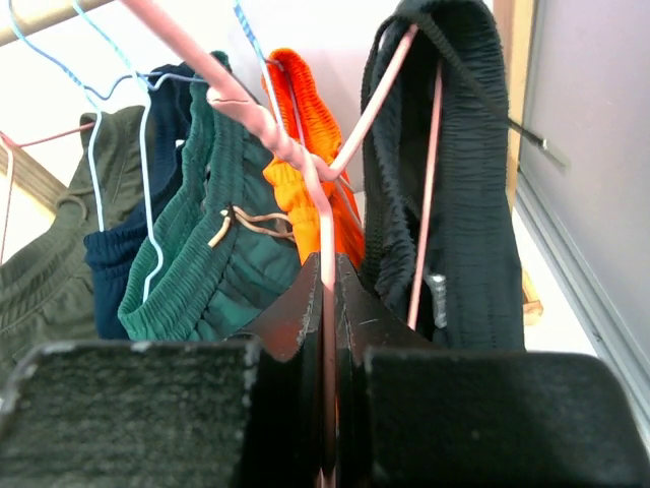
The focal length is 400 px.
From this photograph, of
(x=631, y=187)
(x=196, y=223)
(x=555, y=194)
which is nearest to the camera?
(x=196, y=223)

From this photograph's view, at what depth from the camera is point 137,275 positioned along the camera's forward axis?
31.1 cm

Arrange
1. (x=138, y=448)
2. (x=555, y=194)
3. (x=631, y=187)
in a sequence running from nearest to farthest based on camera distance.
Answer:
(x=138, y=448)
(x=631, y=187)
(x=555, y=194)

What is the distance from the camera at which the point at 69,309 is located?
37.1cm

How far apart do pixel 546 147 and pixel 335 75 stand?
0.374 metres

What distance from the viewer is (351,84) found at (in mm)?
635

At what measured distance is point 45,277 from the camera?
0.375 meters

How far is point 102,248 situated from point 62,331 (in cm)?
9.3

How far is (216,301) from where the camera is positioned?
327mm

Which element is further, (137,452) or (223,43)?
(223,43)

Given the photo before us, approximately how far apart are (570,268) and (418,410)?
0.737 metres

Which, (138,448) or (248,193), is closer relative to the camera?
(138,448)

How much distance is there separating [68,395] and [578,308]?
0.736 meters

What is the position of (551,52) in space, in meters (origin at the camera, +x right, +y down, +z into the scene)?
(0.329, -0.264, 0.574)

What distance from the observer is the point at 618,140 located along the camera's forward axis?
1.604 ft

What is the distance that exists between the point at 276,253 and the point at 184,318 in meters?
0.104

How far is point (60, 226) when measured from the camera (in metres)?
0.417

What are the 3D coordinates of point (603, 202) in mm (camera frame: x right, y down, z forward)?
(393, -45, 553)

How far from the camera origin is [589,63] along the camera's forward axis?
0.502 metres

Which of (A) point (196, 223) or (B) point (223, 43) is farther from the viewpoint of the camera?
(B) point (223, 43)

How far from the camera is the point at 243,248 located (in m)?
0.360

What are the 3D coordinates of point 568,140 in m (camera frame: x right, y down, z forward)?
(0.369, -0.143, 0.599)

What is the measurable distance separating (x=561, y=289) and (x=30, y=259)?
0.723 m
